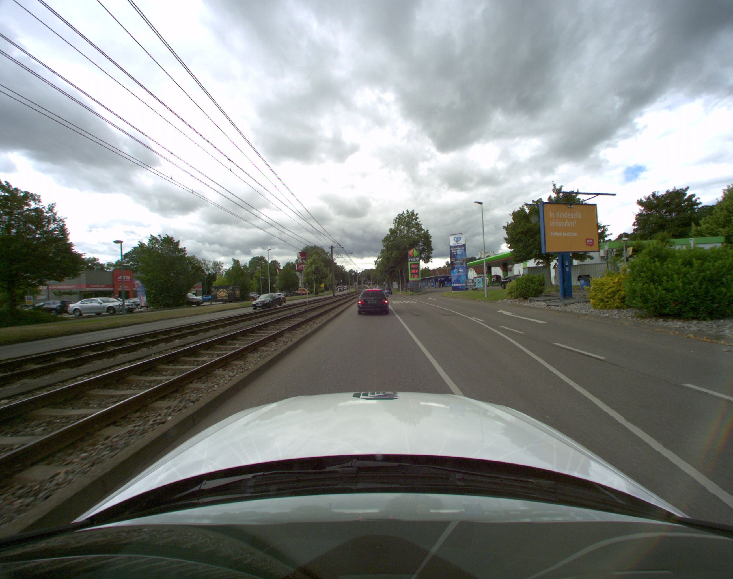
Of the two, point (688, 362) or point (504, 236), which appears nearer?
point (688, 362)

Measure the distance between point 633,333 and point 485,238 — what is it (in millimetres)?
16810

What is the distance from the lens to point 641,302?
8528 millimetres

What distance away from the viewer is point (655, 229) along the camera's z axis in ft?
130

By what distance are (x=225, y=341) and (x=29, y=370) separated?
155 inches

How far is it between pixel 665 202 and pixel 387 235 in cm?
4223

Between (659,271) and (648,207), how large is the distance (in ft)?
156

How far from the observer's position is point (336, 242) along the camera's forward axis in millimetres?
31673

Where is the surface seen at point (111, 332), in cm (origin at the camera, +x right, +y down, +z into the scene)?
(-1381, 233, 1454)

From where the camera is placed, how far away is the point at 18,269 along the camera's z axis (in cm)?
1573

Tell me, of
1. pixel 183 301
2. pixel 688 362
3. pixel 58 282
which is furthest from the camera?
pixel 183 301

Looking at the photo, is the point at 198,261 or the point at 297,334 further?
the point at 198,261

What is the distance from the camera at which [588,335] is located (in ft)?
24.9

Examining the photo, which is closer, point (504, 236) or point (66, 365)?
point (66, 365)

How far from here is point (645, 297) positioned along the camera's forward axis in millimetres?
8470

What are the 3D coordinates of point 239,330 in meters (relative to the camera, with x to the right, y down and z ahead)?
(-5.05, 1.59, 10.52)

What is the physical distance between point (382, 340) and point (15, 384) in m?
7.39

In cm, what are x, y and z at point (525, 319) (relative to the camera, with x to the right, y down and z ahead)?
(631, 128, 1127)

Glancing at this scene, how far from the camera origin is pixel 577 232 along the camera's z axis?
14.9 m

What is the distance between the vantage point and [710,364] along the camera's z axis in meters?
4.79

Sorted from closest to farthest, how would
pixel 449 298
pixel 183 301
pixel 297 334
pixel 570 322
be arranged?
pixel 297 334
pixel 570 322
pixel 449 298
pixel 183 301

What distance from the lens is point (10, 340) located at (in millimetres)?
11963

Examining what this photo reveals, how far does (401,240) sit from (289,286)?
128 feet
